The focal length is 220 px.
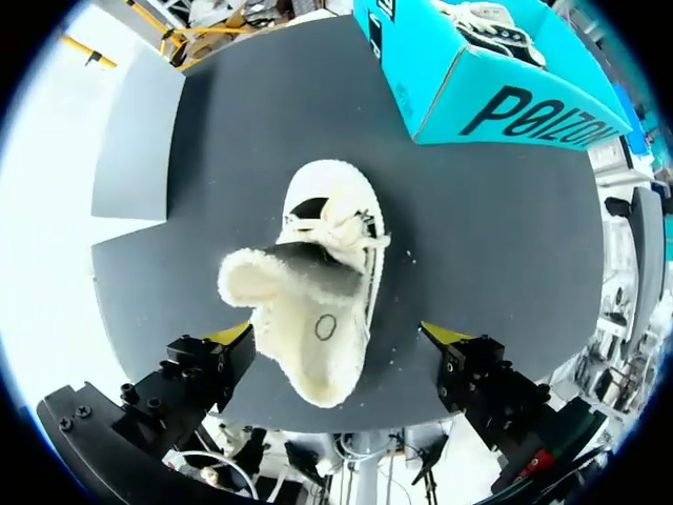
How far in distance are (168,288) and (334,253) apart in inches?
11.73

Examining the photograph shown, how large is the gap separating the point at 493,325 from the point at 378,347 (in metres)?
0.158

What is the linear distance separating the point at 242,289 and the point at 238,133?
23.0cm

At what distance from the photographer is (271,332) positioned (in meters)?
0.157

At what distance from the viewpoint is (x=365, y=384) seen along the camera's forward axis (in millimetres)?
248

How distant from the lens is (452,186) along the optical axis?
8.87 inches

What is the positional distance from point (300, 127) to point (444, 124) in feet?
0.542

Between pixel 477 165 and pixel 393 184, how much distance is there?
0.115 meters

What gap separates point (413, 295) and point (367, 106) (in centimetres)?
23.0

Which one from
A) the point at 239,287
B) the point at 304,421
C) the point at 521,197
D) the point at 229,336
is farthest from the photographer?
the point at 304,421

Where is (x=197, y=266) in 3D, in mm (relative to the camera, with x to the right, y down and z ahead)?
(-195, 23, 265)

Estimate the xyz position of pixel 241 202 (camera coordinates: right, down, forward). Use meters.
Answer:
(-0.119, -0.059, 0.252)

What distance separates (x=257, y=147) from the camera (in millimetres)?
246

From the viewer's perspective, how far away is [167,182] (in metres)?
0.264

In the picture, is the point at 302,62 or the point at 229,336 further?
the point at 302,62

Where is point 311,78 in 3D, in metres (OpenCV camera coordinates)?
(-0.035, -0.231, 0.233)

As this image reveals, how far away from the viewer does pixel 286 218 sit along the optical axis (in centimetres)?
18.9

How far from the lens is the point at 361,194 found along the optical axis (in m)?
0.182

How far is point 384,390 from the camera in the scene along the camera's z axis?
24.6 cm

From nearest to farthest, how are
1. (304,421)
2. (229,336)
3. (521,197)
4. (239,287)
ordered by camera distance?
(229,336) < (239,287) < (521,197) < (304,421)

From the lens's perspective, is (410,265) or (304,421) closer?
(410,265)

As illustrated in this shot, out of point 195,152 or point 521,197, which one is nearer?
point 521,197

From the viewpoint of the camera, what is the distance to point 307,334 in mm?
167
